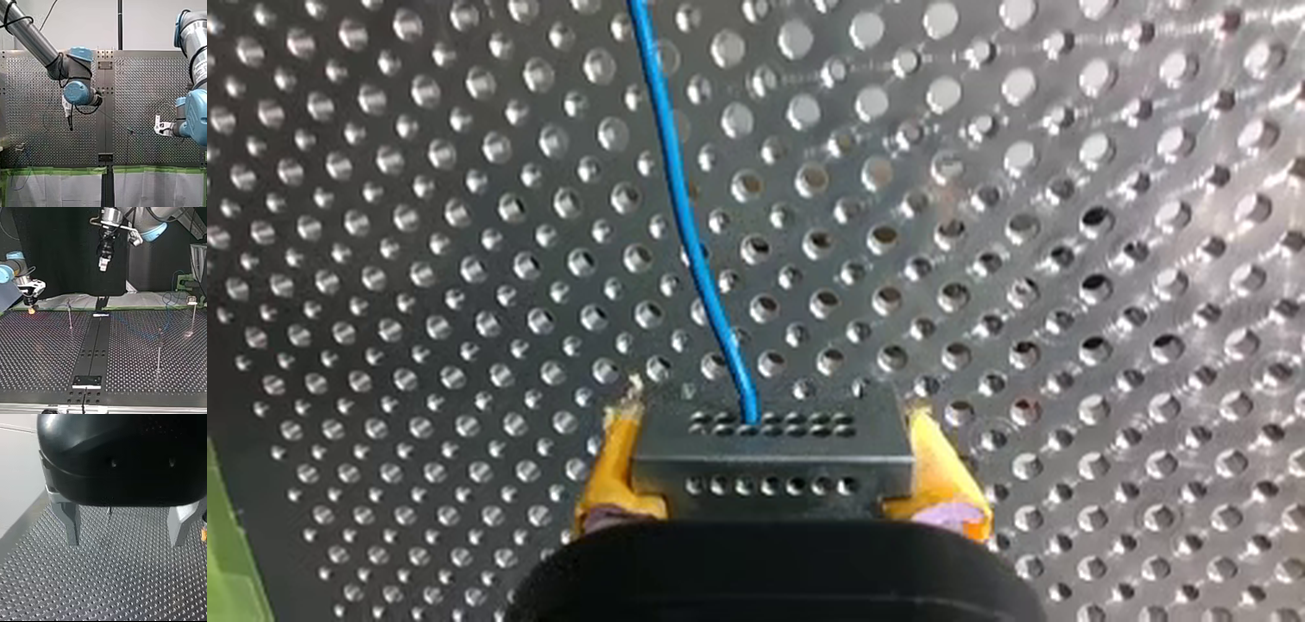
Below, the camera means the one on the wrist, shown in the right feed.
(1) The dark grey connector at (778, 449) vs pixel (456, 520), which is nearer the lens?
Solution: the dark grey connector at (778, 449)
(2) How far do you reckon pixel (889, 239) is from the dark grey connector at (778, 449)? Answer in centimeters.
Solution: approx. 13.8 centimeters
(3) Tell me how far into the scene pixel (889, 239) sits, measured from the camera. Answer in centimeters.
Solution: approx. 23.9 centimeters
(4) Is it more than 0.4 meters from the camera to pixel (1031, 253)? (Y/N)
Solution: N
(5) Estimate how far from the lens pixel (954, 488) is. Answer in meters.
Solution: approx. 0.116 meters
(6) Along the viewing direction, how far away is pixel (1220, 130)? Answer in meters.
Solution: approx. 0.210 meters
